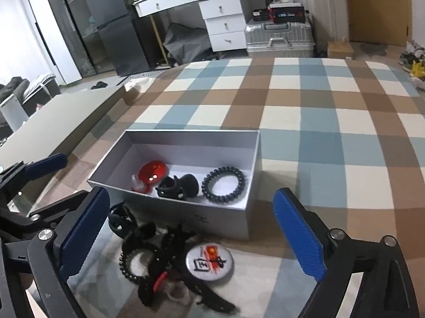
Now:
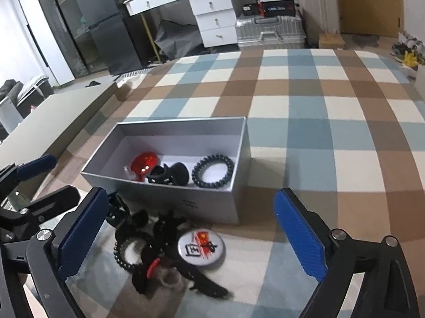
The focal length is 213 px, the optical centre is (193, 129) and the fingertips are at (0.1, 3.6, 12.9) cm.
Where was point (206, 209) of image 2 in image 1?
[217, 225]
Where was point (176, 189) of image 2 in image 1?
[187, 204]
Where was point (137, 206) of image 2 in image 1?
[144, 218]
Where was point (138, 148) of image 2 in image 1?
[146, 156]
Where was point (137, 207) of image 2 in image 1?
[145, 218]
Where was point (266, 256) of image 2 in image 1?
[275, 273]
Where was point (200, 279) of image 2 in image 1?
[208, 294]
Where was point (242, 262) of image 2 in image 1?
[250, 278]
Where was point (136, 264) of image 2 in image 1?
[142, 276]
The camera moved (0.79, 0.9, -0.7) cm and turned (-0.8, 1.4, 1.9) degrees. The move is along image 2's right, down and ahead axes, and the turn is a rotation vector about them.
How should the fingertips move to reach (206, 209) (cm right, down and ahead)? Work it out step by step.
In image 1: (217, 225)
Lens distortion: too large to triangulate
Estimated depth ~ 18.4 cm
Right of the camera ~ 1.3 cm
Down from the camera ~ 7.3 cm
Offset = (right, down, depth) - fingertips = (1.3, 7.3, 18.4) - (0.1, 3.6, 12.9) = (1.2, 3.7, 5.5) cm
If I closed now, would that point be between the fingertips? no
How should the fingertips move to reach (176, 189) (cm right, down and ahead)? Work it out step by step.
In image 1: (187, 204)
Lens distortion: too large to triangulate
Estimated depth ~ 17.5 cm
Right of the camera ~ -1.4 cm
Down from the camera ~ 5.1 cm
Offset = (right, down, depth) - fingertips = (-1.4, 5.1, 17.5) - (0.1, 3.6, 12.9) = (-1.5, 1.5, 4.6) cm
If I closed now, would that point be between the fingertips? no
